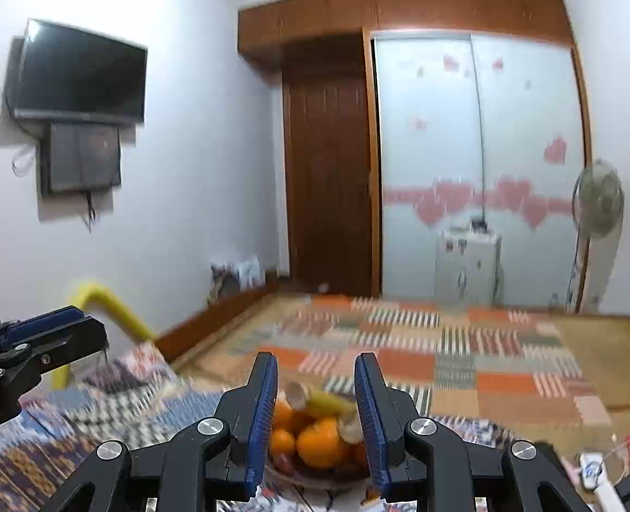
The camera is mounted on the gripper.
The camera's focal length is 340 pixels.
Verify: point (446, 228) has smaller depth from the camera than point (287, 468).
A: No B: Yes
A
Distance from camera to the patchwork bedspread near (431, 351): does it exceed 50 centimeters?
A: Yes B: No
A
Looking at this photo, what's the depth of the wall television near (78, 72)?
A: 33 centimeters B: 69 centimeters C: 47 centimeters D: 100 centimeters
D
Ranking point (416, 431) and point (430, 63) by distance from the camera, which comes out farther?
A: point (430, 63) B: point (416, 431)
A
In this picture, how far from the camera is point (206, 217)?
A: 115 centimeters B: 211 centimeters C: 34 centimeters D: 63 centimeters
B
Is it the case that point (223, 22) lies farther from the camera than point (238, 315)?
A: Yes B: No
A
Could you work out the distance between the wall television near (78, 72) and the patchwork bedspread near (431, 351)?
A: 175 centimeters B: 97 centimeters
A
